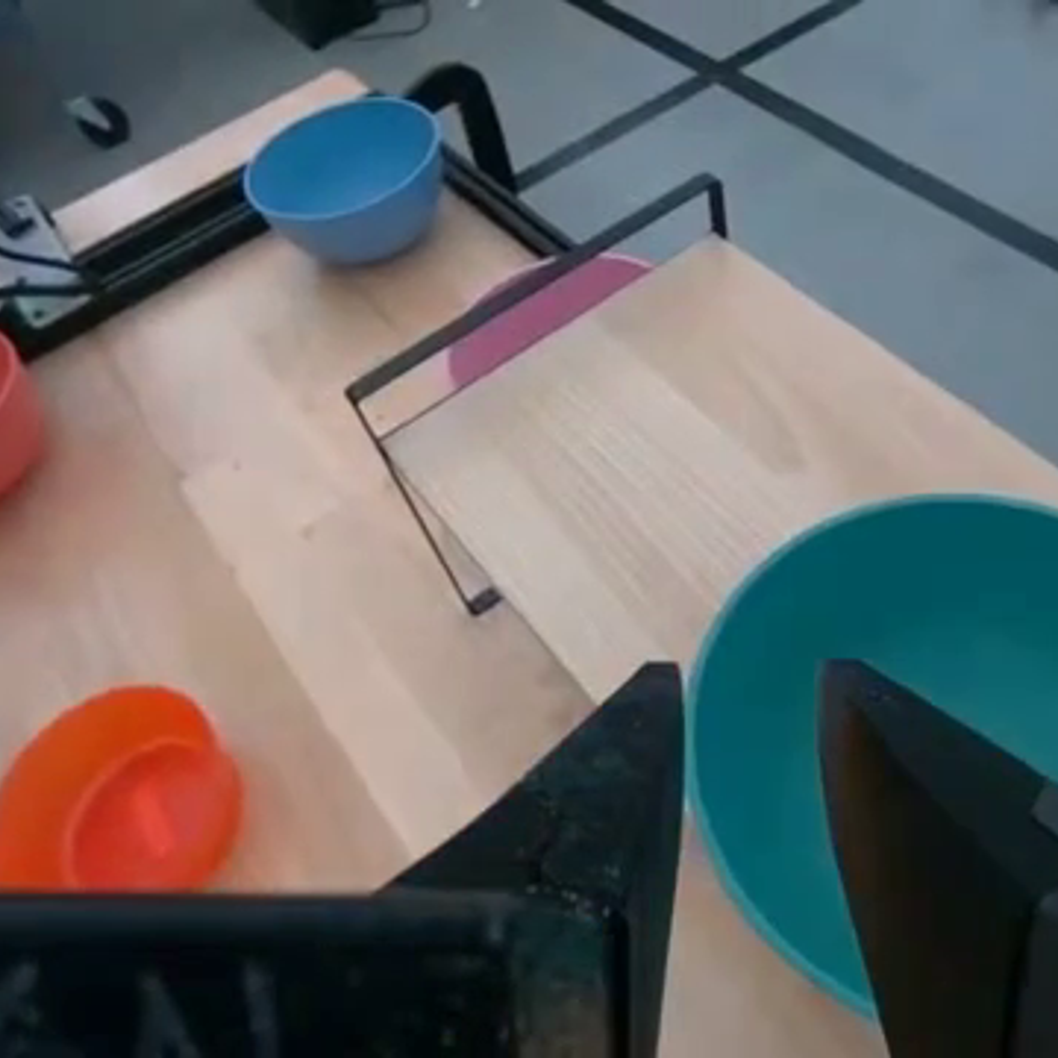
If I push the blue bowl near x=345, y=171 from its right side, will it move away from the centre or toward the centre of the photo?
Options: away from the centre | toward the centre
away from the centre

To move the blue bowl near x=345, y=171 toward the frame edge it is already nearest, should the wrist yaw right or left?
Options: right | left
right

